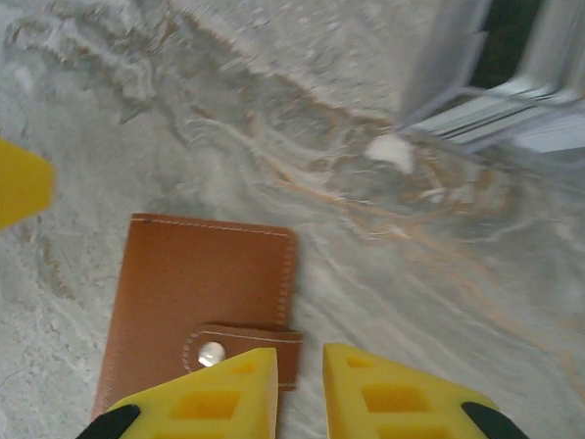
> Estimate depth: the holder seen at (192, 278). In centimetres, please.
15.6 cm
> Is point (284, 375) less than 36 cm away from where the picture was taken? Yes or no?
yes
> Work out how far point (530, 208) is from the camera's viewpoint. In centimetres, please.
15.9 cm
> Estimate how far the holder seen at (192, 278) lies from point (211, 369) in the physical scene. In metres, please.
0.081 m
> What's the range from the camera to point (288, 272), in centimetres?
15.4 cm
